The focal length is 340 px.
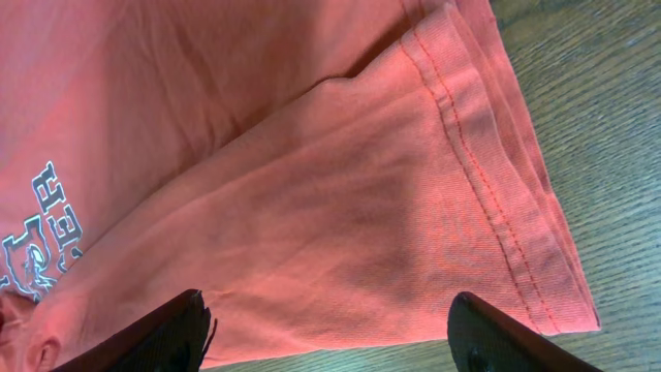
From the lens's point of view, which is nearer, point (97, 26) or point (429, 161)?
point (429, 161)

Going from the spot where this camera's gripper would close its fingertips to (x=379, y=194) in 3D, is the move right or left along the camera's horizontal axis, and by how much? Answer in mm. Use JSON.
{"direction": "right", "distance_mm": 25}

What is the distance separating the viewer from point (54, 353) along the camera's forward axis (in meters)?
0.327

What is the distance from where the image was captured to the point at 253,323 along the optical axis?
211 mm

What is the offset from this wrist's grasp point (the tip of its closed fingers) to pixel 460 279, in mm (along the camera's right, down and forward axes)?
(58, 7, 52)

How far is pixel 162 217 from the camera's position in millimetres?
235

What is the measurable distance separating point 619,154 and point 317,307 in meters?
0.150

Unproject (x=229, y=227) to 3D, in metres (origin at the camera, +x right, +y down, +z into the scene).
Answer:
(-0.060, 0.027, 0.206)

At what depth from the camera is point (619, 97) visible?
11.3 centimetres

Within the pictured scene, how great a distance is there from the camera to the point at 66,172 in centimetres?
28.5

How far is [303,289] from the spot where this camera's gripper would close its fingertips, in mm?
98

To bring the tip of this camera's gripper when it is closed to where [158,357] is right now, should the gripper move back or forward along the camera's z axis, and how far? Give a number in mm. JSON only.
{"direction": "back", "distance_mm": 26}

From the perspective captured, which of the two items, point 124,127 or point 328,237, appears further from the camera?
point 124,127

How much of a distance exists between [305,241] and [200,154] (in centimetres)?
8.7

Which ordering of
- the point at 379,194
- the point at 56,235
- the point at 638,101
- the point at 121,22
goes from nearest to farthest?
the point at 638,101 < the point at 379,194 < the point at 121,22 < the point at 56,235

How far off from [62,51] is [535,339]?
1.118ft

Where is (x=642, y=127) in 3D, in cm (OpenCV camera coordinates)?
(10.6, -1.9, 11.1)

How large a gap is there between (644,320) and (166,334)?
15.8 centimetres

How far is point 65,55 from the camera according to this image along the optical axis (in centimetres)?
25.7

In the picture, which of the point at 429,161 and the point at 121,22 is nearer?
the point at 429,161

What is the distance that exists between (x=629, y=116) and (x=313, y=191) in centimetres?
12.9

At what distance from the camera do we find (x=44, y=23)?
262 millimetres

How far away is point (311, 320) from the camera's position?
0.621 ft

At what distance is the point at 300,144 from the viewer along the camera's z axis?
172 millimetres

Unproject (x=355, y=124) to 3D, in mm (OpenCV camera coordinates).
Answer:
(13, -28, 156)

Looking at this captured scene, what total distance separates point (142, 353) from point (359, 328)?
131 millimetres

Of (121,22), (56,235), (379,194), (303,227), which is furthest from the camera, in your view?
(56,235)
